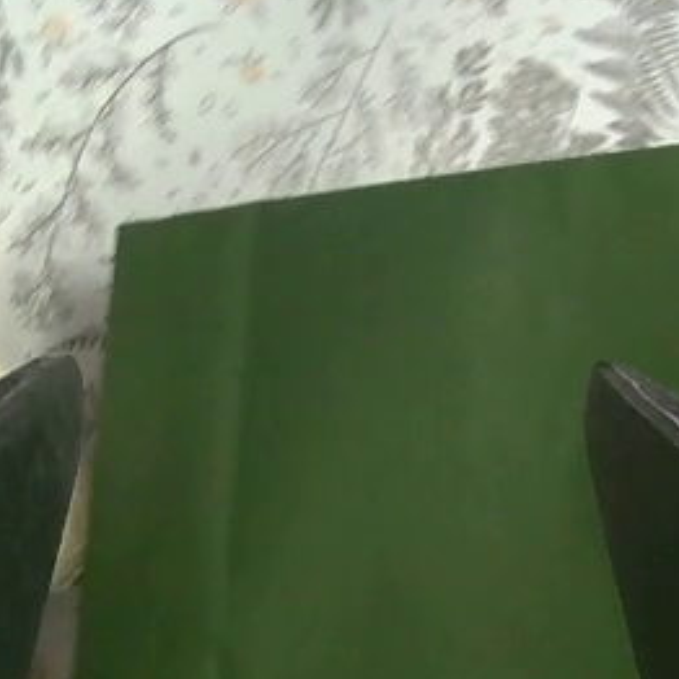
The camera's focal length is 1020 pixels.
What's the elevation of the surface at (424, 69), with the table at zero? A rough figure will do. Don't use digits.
Zero centimetres.
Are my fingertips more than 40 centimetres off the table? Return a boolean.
False.
